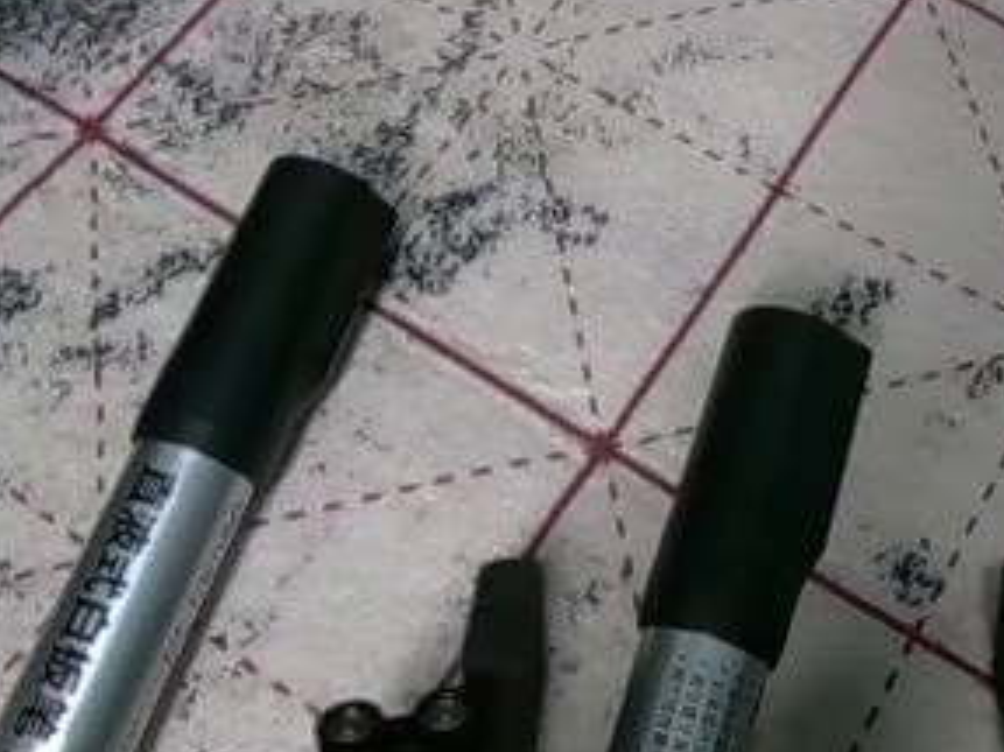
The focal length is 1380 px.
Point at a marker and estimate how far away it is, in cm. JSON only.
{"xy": [264, 348], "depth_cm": 18.5}
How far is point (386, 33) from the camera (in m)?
0.230
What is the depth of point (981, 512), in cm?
19.0
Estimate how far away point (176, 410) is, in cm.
17.9
